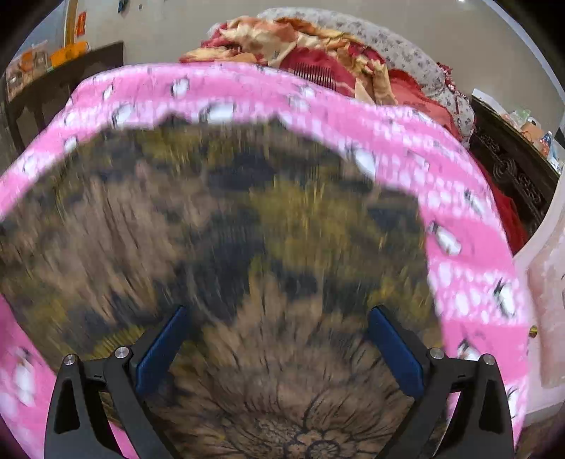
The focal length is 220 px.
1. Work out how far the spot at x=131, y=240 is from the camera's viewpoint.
It's 13.4 cm away.
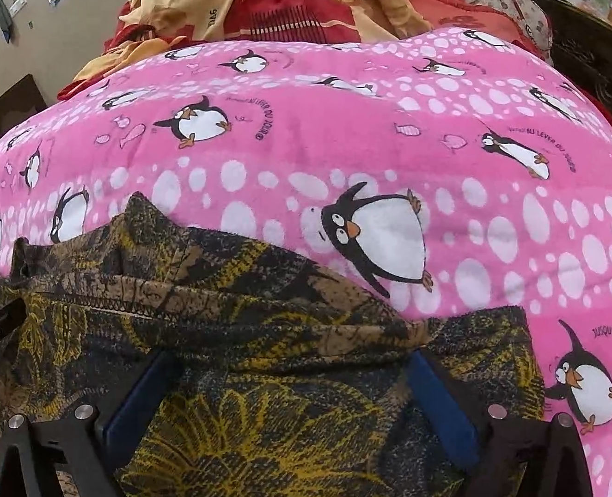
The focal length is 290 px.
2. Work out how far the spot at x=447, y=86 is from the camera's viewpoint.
It's 18.1 cm away.
